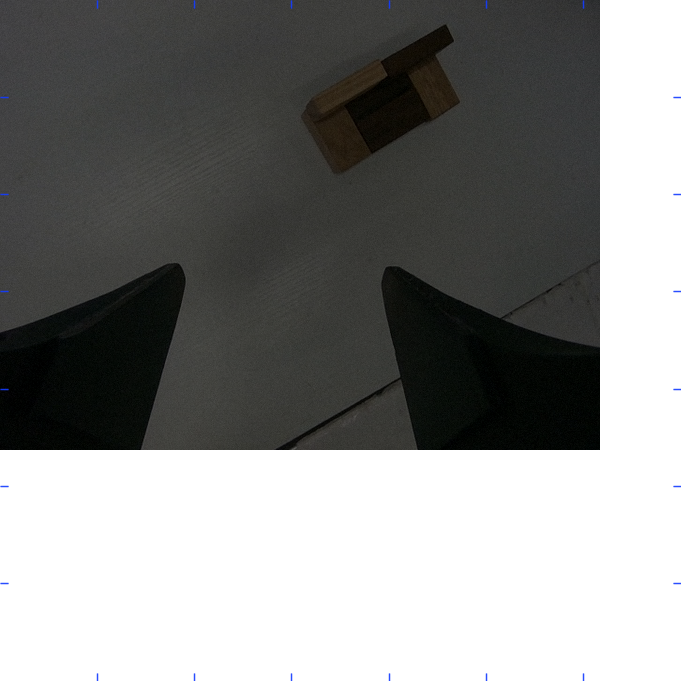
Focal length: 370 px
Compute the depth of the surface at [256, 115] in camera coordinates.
About 32 cm.
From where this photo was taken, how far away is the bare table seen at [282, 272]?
About 33 cm.
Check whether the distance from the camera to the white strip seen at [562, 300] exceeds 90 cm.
Nope.
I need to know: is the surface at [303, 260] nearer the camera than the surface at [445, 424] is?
Nope.
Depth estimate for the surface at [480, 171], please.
About 35 cm.
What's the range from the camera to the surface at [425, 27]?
About 33 cm.
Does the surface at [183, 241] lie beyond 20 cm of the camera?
Yep.
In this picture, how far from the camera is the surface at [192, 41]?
About 30 cm.
